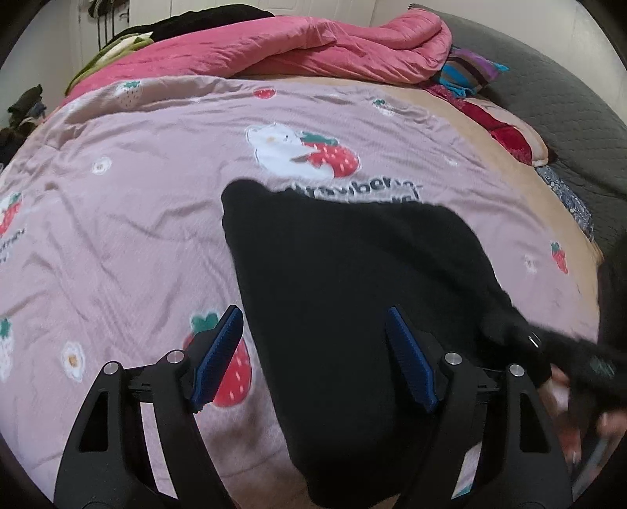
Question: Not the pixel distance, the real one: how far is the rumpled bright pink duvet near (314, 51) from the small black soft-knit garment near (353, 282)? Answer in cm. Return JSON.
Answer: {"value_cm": 81.2}

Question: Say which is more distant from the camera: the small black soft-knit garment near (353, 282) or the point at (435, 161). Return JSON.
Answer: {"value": "point at (435, 161)"}

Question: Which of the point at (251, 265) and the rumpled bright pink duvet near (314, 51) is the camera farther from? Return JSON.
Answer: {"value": "rumpled bright pink duvet near (314, 51)"}

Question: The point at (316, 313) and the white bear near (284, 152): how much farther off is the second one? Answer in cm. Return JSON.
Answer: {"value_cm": 16.4}

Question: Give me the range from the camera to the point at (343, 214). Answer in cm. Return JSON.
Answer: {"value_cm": 18.8}

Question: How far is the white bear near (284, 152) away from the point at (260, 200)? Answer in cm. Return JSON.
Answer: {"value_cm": 14.3}

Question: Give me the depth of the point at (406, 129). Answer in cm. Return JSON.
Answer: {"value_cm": 43.3}

